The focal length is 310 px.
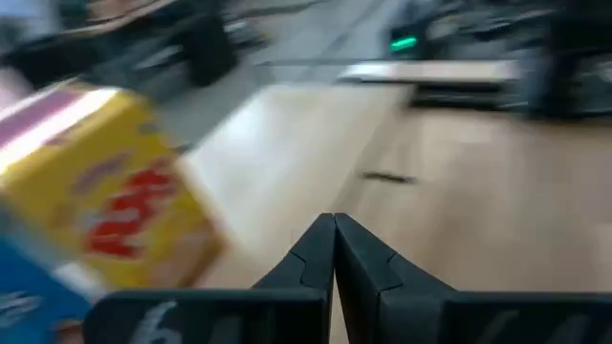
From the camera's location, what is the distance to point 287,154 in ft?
0.980

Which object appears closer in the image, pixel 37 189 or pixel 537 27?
pixel 37 189

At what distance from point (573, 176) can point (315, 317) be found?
474mm

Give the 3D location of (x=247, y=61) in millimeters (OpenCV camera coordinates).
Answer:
(-652, -1217, 3320)

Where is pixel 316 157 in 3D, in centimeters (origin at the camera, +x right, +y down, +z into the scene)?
(0.7, -1.6, 28.5)

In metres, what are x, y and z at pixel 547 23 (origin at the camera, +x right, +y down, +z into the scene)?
(0.315, -0.199, 0.403)

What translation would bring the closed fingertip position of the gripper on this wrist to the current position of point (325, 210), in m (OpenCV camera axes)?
(0.003, 0.008, 0.124)

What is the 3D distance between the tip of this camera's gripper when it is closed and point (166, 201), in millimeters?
116

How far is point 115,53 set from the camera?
110.04 inches

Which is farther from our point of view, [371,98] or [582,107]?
[582,107]

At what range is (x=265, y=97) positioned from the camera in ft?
1.316

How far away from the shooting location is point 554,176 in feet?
1.262

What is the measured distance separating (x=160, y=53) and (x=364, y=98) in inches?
130.89

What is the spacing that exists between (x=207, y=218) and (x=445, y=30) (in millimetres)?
2299

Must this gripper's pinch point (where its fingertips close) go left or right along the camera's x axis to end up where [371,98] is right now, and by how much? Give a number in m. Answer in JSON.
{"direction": "right", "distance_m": 0.059}

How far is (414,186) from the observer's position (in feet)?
1.405

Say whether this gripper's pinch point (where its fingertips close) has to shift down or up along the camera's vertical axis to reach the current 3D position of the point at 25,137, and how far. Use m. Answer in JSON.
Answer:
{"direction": "up", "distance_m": 0.036}

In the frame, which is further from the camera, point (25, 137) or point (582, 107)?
point (582, 107)

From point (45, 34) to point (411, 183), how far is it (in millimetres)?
3252

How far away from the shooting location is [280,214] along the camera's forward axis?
0.241 metres

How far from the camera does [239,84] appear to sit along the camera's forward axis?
114.37 inches

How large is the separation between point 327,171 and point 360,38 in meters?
2.942

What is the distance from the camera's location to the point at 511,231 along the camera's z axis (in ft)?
1.129

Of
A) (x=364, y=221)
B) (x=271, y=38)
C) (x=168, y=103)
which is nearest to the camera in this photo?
(x=364, y=221)

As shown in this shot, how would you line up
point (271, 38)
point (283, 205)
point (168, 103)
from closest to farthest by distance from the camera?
point (283, 205) → point (168, 103) → point (271, 38)

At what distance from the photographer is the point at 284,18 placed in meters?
4.159

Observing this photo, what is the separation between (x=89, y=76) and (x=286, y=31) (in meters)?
2.142
